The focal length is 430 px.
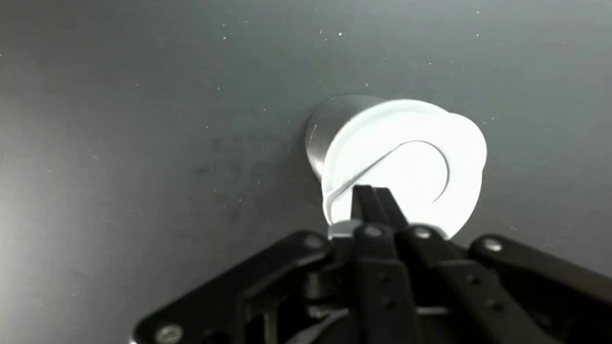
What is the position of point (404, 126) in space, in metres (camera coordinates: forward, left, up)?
(0.228, -0.052, 0.024)

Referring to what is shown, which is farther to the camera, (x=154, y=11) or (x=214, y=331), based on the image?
(x=154, y=11)

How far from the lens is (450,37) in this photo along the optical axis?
0.456 metres

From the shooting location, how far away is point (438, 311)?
9.9 cm

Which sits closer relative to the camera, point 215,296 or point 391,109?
point 215,296

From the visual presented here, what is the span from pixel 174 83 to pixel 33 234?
238 millimetres

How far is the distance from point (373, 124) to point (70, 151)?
38.0 centimetres

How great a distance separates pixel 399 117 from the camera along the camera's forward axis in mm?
227

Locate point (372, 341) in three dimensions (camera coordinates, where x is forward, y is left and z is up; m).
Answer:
(0.076, -0.012, -0.030)

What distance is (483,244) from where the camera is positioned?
0.404 ft

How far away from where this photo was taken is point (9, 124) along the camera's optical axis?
460 mm

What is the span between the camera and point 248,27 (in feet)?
1.471

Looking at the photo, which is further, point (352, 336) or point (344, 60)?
point (344, 60)

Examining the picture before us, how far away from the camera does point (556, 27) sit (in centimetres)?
45.7

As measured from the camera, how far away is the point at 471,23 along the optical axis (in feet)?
1.489

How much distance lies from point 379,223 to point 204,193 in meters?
0.369

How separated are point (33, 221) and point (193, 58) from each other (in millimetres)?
259

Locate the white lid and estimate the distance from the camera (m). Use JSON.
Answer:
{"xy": [417, 171], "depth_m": 0.232}
